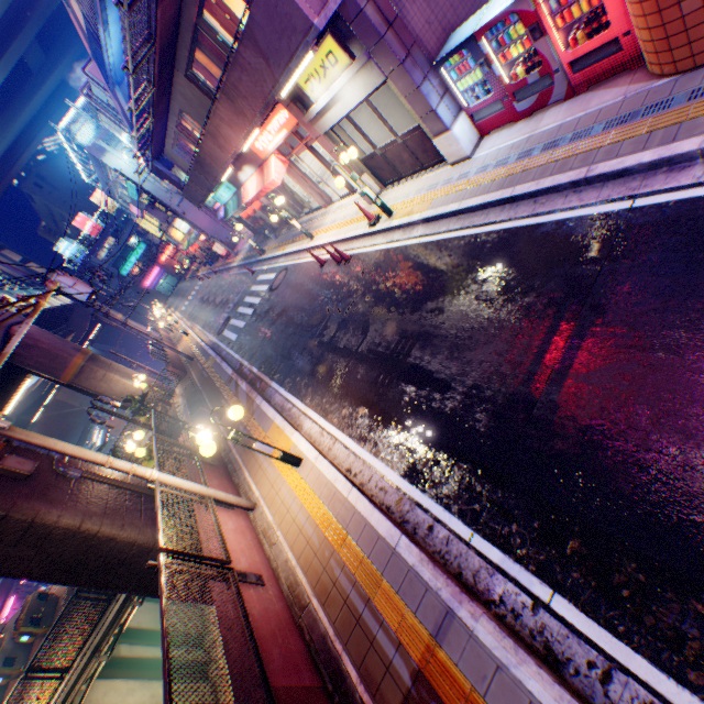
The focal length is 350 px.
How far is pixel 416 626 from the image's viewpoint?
13.6 feet

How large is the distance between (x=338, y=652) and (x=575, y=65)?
34.0 feet

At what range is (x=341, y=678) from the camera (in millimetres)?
4480

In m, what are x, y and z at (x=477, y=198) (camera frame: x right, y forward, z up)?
(2.74, 7.65, 3.33)

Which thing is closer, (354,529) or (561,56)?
(354,529)

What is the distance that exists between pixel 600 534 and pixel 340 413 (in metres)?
5.13

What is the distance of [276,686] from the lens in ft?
13.6

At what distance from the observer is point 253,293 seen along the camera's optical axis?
781 inches

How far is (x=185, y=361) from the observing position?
77.4 feet

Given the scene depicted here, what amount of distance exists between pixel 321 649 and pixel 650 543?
4285 mm

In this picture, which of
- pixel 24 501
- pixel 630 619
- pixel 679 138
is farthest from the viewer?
pixel 24 501

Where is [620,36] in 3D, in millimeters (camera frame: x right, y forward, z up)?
(4387, 5742, 5141)

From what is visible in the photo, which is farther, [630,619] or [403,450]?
[403,450]

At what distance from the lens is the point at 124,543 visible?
7.76m

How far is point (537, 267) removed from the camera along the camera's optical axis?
5.77m

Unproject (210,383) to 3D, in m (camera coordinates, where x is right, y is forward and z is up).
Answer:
(-6.51, 16.20, -1.44)

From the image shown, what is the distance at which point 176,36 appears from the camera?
10773 millimetres

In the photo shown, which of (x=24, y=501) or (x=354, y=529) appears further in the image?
(x=24, y=501)

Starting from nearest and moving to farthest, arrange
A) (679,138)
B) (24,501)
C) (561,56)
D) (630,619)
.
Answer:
1. (630,619)
2. (679,138)
3. (561,56)
4. (24,501)

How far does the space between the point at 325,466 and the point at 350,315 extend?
4.41 meters

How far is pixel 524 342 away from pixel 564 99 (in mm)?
5441

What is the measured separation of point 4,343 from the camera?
53.9 feet

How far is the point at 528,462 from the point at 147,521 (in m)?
8.58
